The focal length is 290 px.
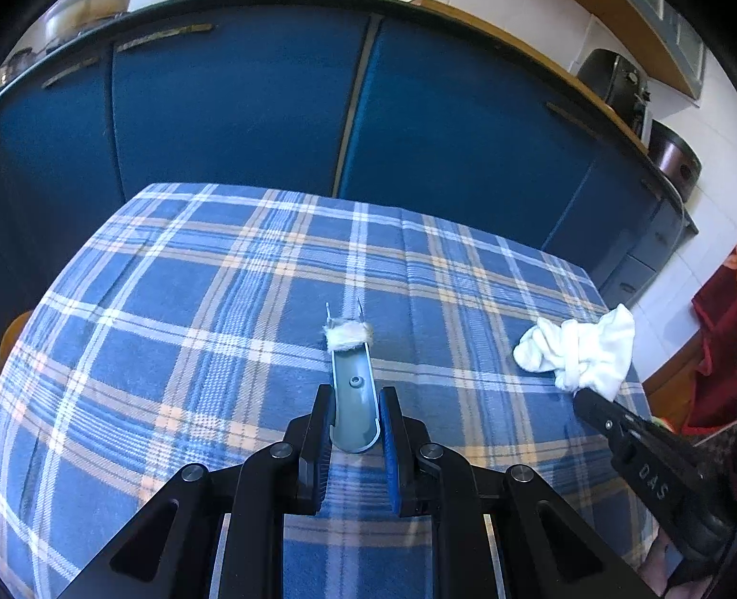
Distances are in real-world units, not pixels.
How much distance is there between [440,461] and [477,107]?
454mm

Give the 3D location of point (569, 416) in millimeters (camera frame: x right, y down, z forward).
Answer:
(139, 78, 156)

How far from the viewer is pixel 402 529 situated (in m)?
0.10

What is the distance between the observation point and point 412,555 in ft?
0.29

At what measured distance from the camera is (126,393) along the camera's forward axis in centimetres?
10.5

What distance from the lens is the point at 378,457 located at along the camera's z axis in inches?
4.71

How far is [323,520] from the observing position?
9.5 cm

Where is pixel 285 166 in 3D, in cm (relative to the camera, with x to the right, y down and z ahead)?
(-12.1, -19.7, 39.1)

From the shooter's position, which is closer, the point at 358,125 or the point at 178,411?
the point at 178,411

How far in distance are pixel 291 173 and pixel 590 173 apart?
570 millimetres

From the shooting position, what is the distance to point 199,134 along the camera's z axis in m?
0.32

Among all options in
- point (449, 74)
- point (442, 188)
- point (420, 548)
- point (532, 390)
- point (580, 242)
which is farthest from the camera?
point (580, 242)

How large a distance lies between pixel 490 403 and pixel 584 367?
0.240 ft

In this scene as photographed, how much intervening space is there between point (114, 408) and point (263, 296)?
11.0cm

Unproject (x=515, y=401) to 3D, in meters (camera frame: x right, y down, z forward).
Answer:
(0.091, 0.061, 0.157)

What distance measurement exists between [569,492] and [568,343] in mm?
96

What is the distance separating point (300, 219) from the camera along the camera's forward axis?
0.23m

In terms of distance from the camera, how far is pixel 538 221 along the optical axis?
20.37 inches

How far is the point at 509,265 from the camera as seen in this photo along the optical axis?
261 mm

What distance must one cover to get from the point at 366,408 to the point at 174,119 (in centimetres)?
44.3

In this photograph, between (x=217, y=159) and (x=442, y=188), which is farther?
(x=442, y=188)

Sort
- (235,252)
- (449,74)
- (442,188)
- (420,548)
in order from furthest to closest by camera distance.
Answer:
(442,188) → (449,74) → (235,252) → (420,548)
